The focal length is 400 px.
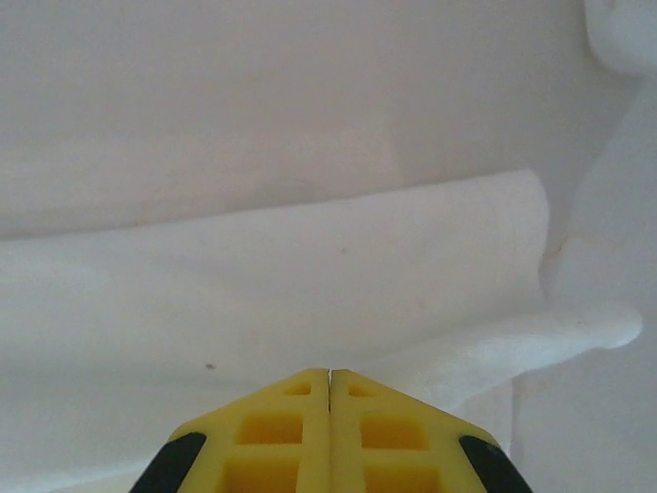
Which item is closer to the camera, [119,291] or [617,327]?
[119,291]

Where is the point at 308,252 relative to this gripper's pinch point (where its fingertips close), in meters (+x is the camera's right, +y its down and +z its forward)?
(-0.007, -0.032, 0.041)

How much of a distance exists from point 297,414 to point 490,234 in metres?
0.101

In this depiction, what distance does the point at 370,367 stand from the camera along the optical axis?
137 millimetres

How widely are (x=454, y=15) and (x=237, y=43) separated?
74 millimetres

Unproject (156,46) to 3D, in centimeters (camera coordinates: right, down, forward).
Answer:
(-5.3, -6.2, 12.4)

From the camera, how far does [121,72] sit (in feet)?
0.405

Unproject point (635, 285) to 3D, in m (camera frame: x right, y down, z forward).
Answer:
(0.119, 0.015, 0.153)

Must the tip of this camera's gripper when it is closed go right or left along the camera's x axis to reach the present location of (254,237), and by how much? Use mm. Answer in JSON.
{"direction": "left", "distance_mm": 25}

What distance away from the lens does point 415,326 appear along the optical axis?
5.53 inches

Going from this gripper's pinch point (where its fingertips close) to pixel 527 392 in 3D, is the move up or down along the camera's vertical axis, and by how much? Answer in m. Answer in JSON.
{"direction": "down", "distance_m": 0.021}

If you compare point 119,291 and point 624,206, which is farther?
point 624,206

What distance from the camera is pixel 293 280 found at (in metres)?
0.135

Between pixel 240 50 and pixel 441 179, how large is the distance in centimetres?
7.9

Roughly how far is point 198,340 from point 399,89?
107 millimetres

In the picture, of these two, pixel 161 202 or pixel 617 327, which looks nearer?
pixel 161 202

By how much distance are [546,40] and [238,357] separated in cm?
15.3

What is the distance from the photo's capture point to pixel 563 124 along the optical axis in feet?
0.473

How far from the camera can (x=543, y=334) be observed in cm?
14.1

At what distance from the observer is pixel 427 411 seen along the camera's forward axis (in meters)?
0.072

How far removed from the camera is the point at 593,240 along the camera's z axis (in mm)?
149

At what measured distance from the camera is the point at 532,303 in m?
0.147

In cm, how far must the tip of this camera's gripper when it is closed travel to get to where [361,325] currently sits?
4.6

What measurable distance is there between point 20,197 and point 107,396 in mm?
68

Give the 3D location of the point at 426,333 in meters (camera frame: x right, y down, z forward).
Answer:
(0.035, 0.030, 0.141)
